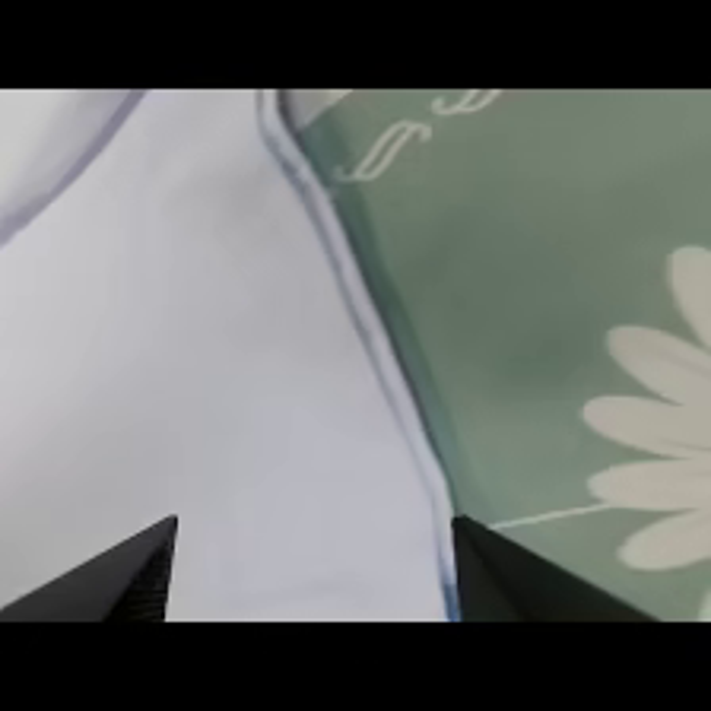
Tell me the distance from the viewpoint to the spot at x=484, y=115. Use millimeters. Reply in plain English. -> The z-distance from the camera to the spot at x=484, y=115 is 187 millimeters.
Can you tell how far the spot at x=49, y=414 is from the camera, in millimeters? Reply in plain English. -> The z-distance from the camera to the spot at x=49, y=414 is 370 millimeters.
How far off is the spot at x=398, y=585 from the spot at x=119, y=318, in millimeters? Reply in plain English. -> The Euclidean distance from the spot at x=119, y=318 to the spot at x=398, y=585 measures 161 millimeters.
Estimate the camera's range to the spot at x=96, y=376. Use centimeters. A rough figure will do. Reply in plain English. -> The distance from the camera to the spot at x=96, y=376 is 33 centimeters.
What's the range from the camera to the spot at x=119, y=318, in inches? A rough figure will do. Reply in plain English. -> The spot at x=119, y=318 sits 12 inches from the camera.
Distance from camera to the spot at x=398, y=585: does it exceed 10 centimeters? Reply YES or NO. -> YES.
